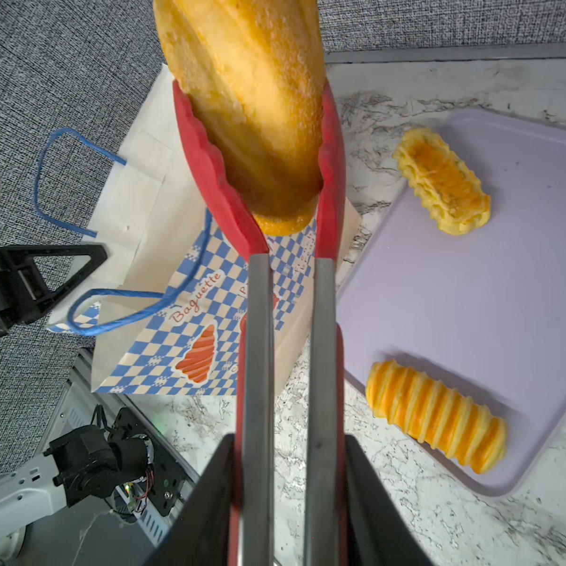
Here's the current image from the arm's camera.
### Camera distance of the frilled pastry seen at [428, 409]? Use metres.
0.334

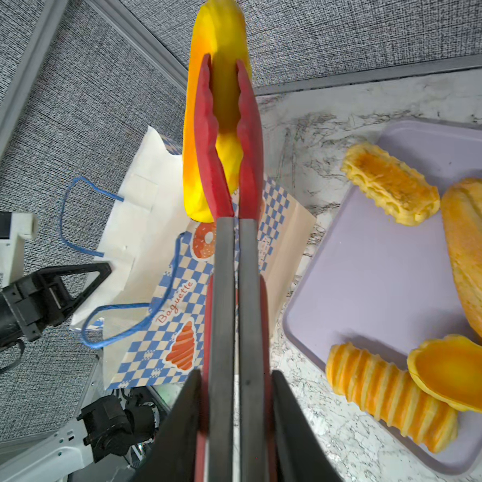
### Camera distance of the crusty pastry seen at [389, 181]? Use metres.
0.383

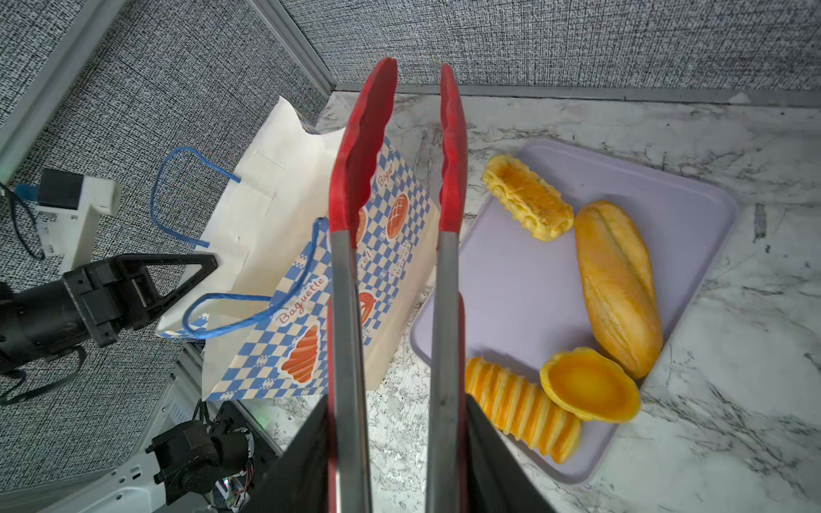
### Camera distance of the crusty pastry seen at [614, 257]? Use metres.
0.331

